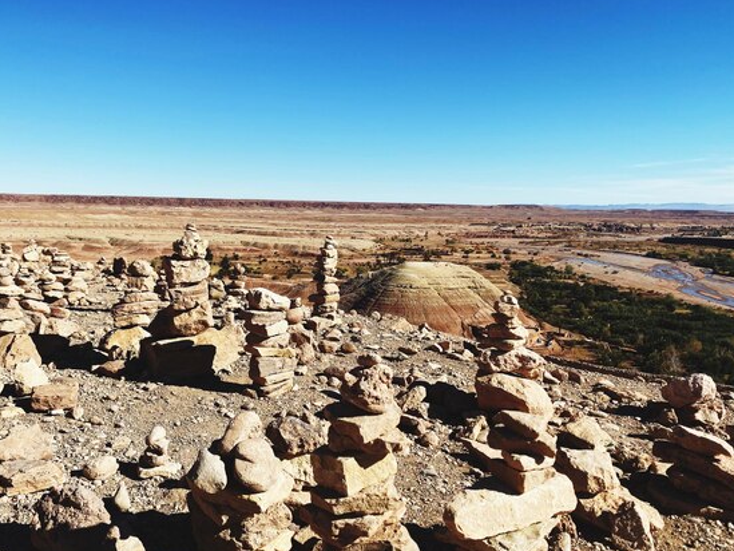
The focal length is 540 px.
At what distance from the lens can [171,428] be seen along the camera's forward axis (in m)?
12.9

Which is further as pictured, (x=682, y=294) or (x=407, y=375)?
(x=682, y=294)

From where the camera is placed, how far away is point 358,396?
7.75 m

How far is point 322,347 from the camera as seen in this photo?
20077 millimetres

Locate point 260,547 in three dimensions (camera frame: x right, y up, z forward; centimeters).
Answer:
(-165, -420, 824)

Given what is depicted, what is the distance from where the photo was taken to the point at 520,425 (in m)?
8.80

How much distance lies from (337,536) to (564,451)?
16.7 ft

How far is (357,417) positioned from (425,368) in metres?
11.8

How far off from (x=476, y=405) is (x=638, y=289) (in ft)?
196

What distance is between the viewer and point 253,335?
15558 mm

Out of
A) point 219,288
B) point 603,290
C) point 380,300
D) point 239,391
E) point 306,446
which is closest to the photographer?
point 306,446

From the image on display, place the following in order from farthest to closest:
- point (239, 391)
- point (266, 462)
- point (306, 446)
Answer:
1. point (239, 391)
2. point (306, 446)
3. point (266, 462)

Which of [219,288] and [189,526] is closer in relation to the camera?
[189,526]

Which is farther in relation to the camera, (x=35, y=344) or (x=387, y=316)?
(x=387, y=316)

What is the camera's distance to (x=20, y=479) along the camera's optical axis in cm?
931

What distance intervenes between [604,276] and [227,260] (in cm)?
5394

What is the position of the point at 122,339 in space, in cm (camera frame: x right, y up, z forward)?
(-819, -214, 1786)

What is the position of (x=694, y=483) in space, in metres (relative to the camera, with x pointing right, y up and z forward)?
(6.50, -4.14, 10.87)

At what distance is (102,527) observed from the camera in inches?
313

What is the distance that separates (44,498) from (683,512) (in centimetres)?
1152

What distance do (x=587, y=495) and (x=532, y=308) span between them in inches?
1691

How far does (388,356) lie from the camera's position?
2025cm

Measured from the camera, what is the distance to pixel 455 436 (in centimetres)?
1343
